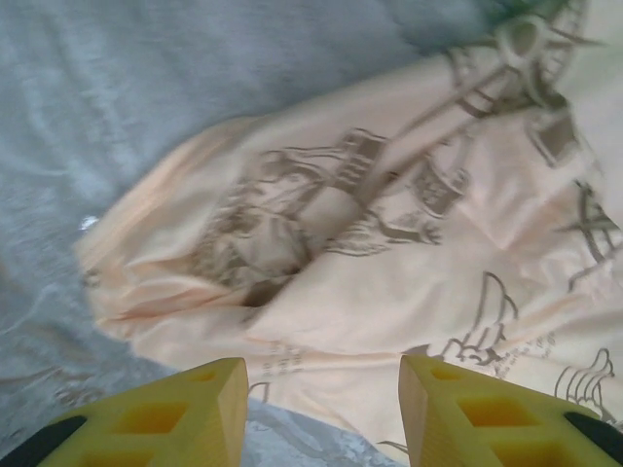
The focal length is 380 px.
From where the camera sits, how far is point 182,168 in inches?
6.56

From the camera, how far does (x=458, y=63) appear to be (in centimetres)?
17.3

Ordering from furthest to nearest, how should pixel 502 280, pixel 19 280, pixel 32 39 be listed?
pixel 502 280, pixel 19 280, pixel 32 39

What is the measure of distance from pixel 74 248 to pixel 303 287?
104 mm

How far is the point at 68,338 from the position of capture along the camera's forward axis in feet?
0.601

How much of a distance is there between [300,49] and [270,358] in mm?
155

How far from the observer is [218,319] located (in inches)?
7.58

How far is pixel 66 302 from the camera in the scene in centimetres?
17.7

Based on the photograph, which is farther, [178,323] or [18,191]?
[178,323]

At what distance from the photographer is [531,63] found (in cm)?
18.0

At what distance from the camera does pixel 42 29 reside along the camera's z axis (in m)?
0.141

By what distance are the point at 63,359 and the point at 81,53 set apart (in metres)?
0.142

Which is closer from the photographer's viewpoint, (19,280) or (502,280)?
(19,280)

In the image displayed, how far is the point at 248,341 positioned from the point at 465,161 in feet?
0.467

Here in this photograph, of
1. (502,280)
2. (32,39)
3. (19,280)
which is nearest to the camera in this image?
(32,39)

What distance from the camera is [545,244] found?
21.3 centimetres

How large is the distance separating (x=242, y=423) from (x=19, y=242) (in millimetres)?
140

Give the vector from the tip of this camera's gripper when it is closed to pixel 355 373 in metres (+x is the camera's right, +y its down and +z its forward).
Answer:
(0.022, 0.046, 0.130)

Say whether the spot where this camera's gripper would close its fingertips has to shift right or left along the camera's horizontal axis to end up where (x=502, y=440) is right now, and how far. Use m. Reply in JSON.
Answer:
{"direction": "right", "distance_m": 0.027}

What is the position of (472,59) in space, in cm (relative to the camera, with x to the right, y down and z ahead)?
(7.2, -8.0, 17.4)

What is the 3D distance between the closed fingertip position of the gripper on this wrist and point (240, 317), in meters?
0.104

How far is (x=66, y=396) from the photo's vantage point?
7.63 inches

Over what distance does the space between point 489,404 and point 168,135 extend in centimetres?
15.0

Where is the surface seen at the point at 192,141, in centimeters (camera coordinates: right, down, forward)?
(-5.3, -4.0, 16.4)

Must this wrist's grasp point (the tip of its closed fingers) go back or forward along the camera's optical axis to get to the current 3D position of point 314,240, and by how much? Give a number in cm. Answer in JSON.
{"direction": "forward", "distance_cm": 9.7}

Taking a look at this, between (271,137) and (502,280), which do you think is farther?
(502,280)

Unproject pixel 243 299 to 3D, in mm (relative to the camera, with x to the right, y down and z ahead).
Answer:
(-36, 33, 191)
